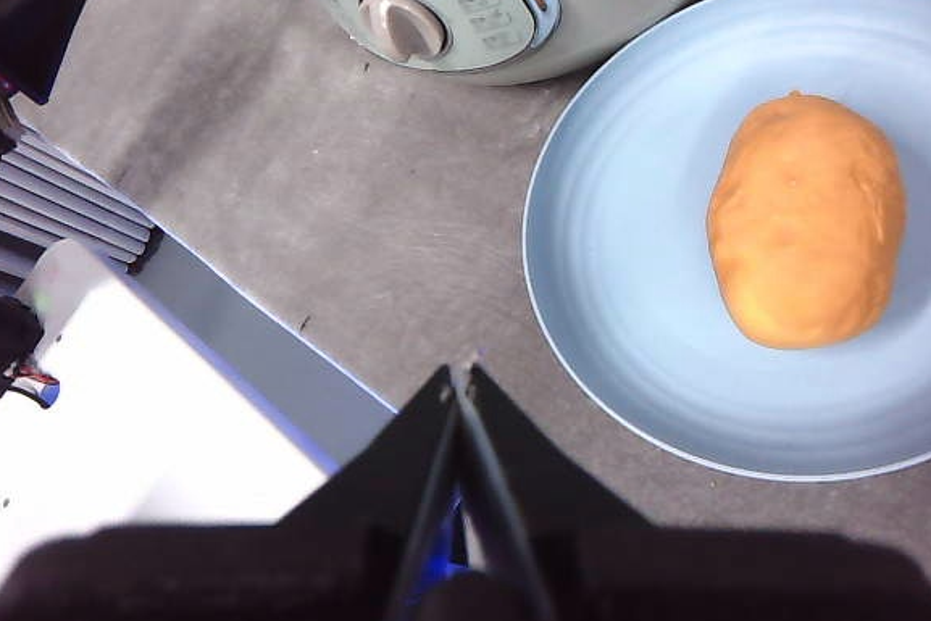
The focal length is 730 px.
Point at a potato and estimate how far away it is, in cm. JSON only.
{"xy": [807, 208], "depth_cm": 23.2}
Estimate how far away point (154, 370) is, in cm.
43.1
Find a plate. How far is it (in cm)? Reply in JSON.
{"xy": [631, 313], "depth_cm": 30.3}
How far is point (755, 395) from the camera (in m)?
0.27
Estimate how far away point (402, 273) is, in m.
0.37
